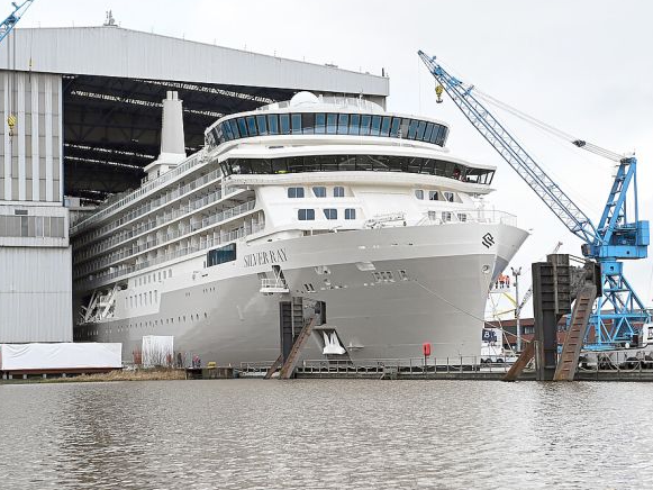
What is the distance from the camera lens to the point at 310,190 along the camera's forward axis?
172ft

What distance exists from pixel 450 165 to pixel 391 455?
3873 cm

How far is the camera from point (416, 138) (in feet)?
189

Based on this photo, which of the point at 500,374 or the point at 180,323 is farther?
the point at 180,323

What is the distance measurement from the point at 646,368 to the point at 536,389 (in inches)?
345

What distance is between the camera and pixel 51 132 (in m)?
74.4

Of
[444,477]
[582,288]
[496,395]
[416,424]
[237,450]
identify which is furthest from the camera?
[582,288]

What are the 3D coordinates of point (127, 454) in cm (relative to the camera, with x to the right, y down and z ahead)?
(-333, 351, 1837)

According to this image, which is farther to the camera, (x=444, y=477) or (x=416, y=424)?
(x=416, y=424)

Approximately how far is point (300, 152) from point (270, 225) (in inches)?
150

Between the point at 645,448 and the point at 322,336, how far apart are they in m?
32.8

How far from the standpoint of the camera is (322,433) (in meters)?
21.1

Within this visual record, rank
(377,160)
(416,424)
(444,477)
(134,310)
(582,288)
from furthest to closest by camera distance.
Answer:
(134,310) → (377,160) → (582,288) → (416,424) → (444,477)

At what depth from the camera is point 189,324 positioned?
5884 cm

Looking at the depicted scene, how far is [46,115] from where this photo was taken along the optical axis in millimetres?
74140

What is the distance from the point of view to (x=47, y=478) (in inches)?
608

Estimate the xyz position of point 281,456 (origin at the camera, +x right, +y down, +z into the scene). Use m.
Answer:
(-0.71, 3.33, 17.34)

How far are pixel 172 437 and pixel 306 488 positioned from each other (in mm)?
7798

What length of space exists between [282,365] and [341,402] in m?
19.8

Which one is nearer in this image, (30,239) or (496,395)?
(496,395)

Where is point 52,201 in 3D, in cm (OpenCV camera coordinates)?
(-1875, -295, 7452)

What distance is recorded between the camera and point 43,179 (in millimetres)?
74591

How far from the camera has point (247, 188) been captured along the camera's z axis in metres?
53.5
